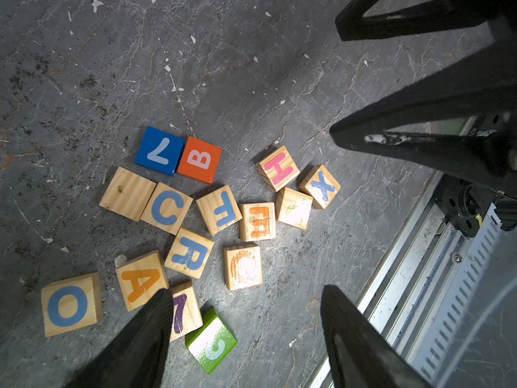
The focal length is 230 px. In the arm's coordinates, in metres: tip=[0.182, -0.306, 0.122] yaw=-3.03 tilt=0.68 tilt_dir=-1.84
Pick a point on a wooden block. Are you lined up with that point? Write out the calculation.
Wooden block: pixel (141, 276)
Spot straight below the gripper: (210, 254)
Error right in the picture ≈ -0.051 m
Error up in the picture ≈ -0.009 m
Picture right, in the arm's axes = (cos(yaw), sin(yaw)) = (cos(-3.03), sin(-3.03)) = (-0.994, -0.111)
Picture up, in the arm's axes = (-sin(yaw), cos(yaw)) = (0.111, -0.994)
Move = error right * picture right + error up * picture up = -0.051 * (-0.994, -0.111) + (-0.009) * (0.111, -0.994) = (0.050, 0.015) m
New position = tip + move = (0.182, -0.306) + (0.050, 0.015) = (0.232, -0.291) m
Distance to move = sqrt(0.050^2 + 0.015^2) = 0.052 m
Lined up (within 0.02 m)? 0.052 >= 0.02, so no
